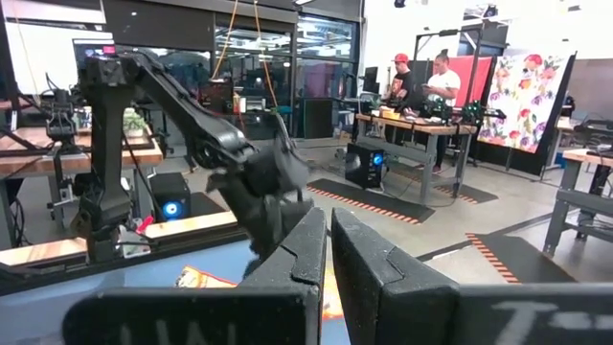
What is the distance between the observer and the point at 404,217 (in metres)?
3.036

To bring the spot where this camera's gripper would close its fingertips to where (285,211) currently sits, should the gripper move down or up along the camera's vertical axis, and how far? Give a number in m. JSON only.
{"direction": "down", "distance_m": 0.034}

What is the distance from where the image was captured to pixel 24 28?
3.633 metres

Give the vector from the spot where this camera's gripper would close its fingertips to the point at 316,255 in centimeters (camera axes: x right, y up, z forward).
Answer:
(-0.8, 0.0, -3.9)

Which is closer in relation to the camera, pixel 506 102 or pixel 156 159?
pixel 156 159

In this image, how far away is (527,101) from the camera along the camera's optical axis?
447.3 cm

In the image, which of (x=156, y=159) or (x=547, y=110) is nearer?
(x=156, y=159)

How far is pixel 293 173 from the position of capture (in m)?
0.413

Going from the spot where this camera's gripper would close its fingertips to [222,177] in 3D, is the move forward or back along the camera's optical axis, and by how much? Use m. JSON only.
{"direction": "forward", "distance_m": 0.323}

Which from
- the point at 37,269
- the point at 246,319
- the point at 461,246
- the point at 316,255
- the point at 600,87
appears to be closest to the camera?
the point at 246,319

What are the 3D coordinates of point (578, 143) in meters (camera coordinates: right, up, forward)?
(2.125, 0.240, 2.390)

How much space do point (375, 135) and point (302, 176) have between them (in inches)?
151.06

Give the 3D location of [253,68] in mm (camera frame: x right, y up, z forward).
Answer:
(-873, 1785, 5255)

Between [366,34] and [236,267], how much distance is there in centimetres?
597.6

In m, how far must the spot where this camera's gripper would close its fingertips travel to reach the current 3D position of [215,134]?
0.352

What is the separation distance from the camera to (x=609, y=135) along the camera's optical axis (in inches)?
88.75

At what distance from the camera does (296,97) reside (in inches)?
221.84

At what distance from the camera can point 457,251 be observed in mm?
2435

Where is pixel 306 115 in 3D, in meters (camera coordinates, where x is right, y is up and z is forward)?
(0.036, 1.085, 5.768)

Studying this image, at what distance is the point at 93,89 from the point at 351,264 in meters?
0.573

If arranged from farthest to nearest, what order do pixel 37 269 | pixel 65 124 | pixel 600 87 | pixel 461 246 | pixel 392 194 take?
pixel 600 87
pixel 392 194
pixel 461 246
pixel 65 124
pixel 37 269

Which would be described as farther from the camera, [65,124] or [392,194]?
[392,194]

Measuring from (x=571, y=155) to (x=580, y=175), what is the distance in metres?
0.382

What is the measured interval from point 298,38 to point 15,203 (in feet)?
16.102

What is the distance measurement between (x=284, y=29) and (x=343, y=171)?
9.084 ft

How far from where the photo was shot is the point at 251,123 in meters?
5.059

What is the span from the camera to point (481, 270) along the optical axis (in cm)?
220.4
